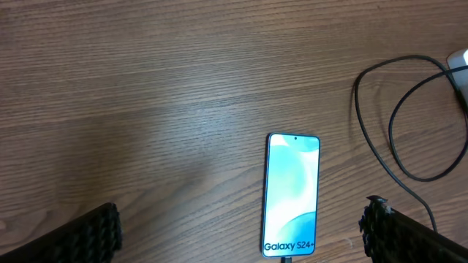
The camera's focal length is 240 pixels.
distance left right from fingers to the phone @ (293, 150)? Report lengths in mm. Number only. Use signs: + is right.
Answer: 77
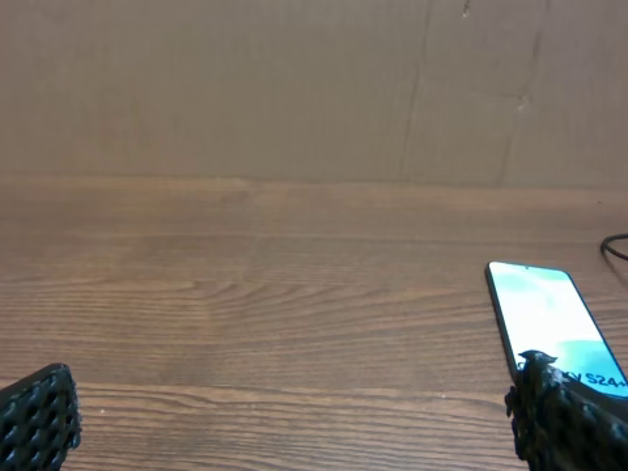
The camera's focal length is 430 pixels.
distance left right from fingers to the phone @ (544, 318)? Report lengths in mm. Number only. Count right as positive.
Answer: 218
